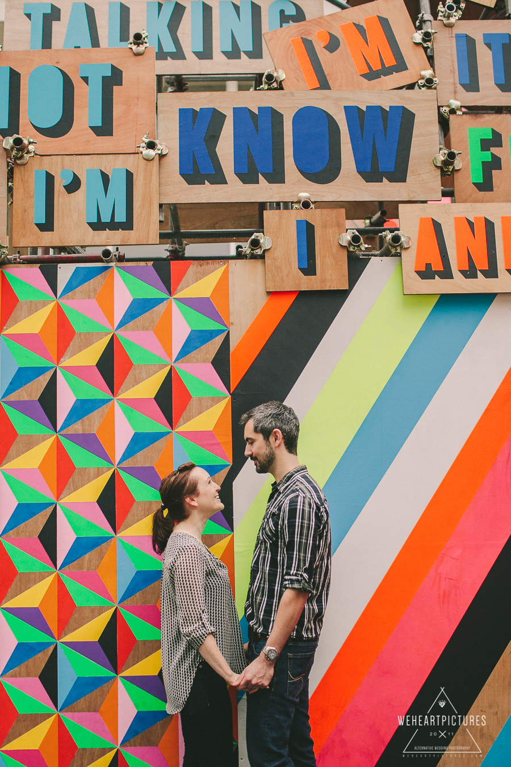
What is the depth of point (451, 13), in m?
2.836
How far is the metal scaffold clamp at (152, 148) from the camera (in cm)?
264.6
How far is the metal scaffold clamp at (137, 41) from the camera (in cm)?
269.5
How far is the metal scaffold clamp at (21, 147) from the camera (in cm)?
263.5
